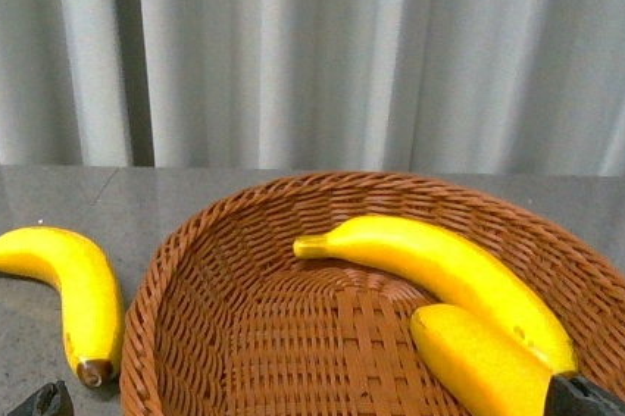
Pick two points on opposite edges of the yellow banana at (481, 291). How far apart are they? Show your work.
Physical size ≈ 15.9 cm
Edge pixels: (335, 226), (563, 328)
Apparent size = √((563 − 335)² + (328 − 226)²) = 250 px
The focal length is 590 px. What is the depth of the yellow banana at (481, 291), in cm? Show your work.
Distance from the camera = focal length × physical size / apparent size = 590 × 15.9 / 250 = 37.5 cm
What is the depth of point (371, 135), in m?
0.639
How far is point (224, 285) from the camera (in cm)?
38.0
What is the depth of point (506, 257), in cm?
38.3
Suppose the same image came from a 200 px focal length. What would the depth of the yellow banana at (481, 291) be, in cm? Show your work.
Distance from the camera = focal length × physical size / apparent size = 200 × 15.9 / 250 = 12.7 cm
